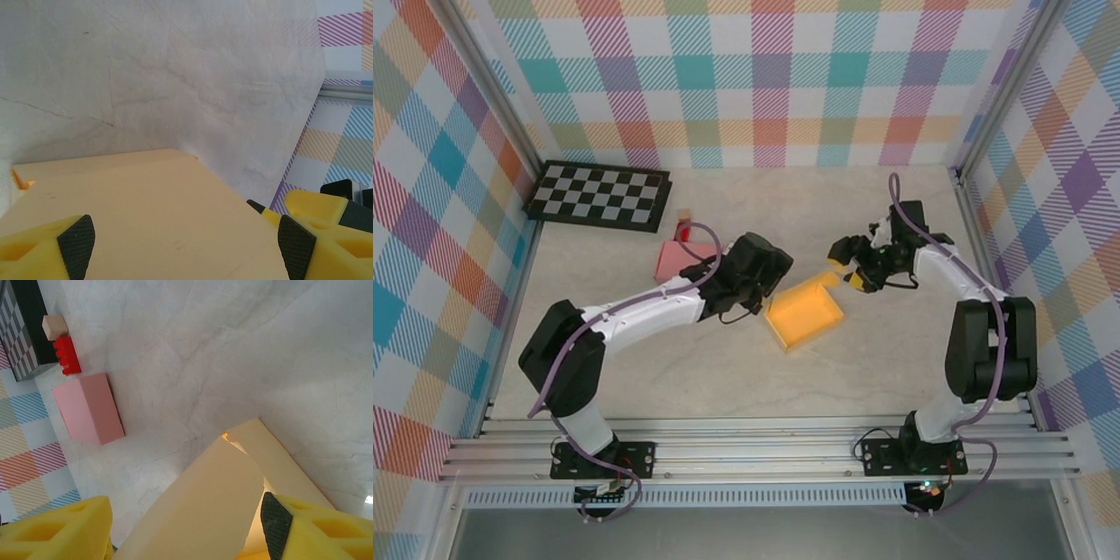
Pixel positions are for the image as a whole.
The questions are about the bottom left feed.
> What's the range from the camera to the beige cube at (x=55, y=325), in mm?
about 386 millimetres
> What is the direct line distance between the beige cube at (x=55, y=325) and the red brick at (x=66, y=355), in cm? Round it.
about 5 centimetres
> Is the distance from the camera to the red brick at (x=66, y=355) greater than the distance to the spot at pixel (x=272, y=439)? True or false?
true
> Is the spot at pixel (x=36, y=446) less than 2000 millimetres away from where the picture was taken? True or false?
true
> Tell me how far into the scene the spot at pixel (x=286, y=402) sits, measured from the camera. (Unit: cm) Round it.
about 16 centimetres
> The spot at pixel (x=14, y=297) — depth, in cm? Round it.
about 43 centimetres
